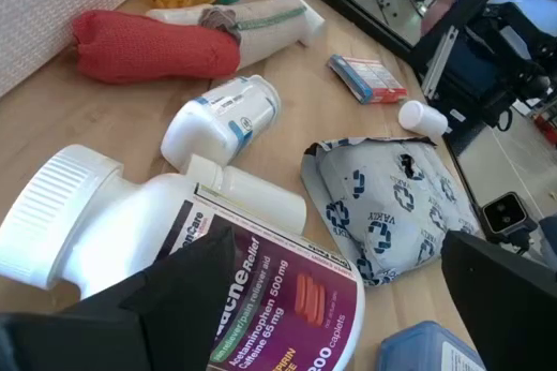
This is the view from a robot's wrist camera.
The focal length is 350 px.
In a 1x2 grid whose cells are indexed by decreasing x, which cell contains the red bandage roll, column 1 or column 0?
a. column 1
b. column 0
a
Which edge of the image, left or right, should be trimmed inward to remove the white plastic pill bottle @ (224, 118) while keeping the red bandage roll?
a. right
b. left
a
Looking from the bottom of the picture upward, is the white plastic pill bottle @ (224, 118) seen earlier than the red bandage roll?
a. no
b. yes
b
